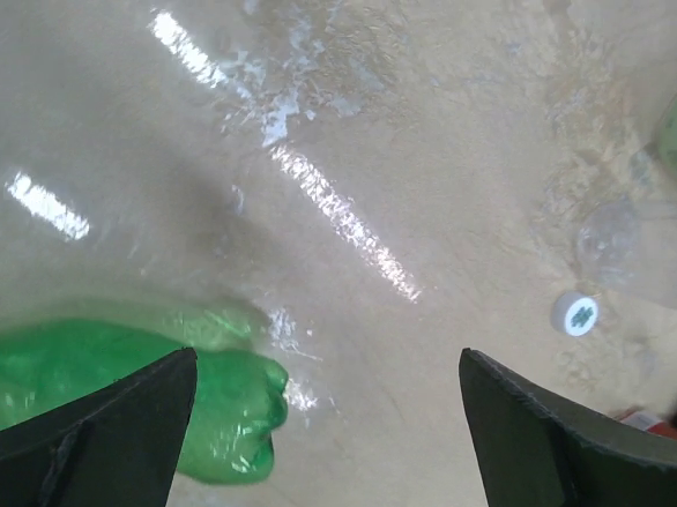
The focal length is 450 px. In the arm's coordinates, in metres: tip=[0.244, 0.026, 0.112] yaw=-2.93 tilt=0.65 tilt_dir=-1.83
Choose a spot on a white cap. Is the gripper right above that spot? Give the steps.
White cap: pixel (573, 311)
Spot straight below the gripper: (272, 277)
Offset right in the picture ≈ 0.201 m
Offset up in the picture ≈ -0.038 m
Picture right, in the arm's axes = (cos(yaw), sin(yaw)) = (cos(-2.93), sin(-2.93)) = (-0.978, -0.210)
Picture up, in the arm's axes = (-sin(yaw), cos(yaw)) = (0.210, -0.978)
Move = offset right × picture right + offset up × picture up = 0.201 × (-0.978, -0.210) + (-0.038) × (0.210, -0.978) = (-0.205, -0.005) m
Goal = tip + move = (0.244, 0.026) + (-0.205, -0.005) = (0.039, 0.021) m
Length of the move = √((-0.205)² + (-0.005)²) = 0.205 m
Lined up (within 0.02 m)? 0.205 ≥ 0.02, so no
